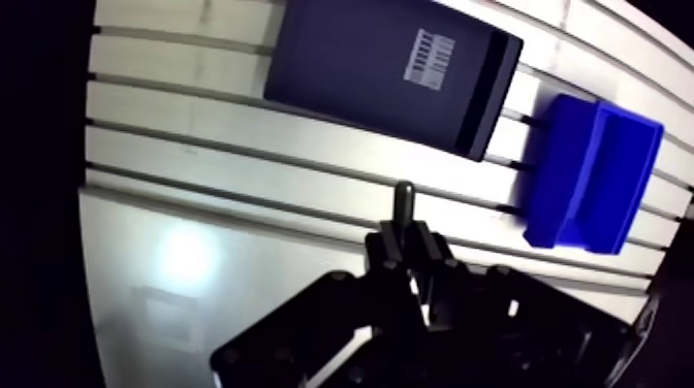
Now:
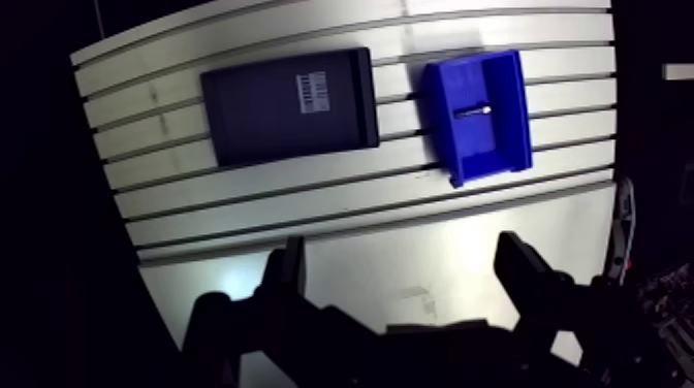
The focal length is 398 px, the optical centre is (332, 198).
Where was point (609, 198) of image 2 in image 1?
[637, 309]
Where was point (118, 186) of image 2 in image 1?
[99, 70]
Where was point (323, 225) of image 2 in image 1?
[354, 231]
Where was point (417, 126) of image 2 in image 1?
[519, 158]
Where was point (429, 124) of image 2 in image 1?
[531, 161]
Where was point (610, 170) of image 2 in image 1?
[647, 281]
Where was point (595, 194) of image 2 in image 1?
[629, 300]
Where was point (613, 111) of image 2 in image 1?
[677, 225]
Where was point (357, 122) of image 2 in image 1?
[463, 121]
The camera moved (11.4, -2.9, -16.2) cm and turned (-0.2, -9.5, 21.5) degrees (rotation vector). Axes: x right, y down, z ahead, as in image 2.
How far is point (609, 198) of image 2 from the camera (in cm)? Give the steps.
Same point in image 1: (637, 309)
Lens distortion: too large to triangulate
Depth by eye ≈ 53.5 cm
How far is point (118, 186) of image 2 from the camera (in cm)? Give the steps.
Same point in image 1: (99, 70)
Lens distortion: too large to triangulate
Depth by eye ≈ 54.0 cm
